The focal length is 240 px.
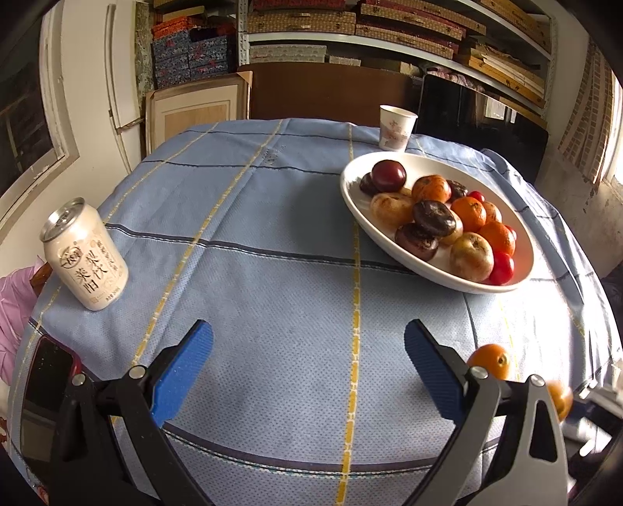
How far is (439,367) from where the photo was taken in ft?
0.245

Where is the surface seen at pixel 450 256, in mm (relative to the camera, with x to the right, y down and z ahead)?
(128, 0, 190)

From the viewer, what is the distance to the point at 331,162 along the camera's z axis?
13.98 inches

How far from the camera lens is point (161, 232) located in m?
0.230

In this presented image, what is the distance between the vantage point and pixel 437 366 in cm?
7.6

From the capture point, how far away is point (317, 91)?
3.291 feet

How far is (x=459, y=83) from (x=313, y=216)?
53.50 inches

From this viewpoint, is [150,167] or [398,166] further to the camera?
[150,167]

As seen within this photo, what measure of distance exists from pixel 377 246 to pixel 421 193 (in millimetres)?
71

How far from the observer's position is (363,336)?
164 millimetres

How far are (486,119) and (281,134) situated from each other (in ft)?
3.961

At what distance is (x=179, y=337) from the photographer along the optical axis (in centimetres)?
15.5

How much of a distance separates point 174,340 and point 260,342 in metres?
0.068

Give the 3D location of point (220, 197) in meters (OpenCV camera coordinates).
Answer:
(-0.107, -0.072, 0.275)

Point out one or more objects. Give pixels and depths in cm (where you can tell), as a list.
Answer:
- paper cup (395, 127): 37.0 cm
- cloth (272, 233): 23.4 cm
- bowl (350, 187)
- drink can (85, 255)
- dark phone (46, 385)

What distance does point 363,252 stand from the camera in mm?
222

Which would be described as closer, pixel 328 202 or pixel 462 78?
pixel 328 202

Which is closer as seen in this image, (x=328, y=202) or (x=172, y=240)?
(x=172, y=240)
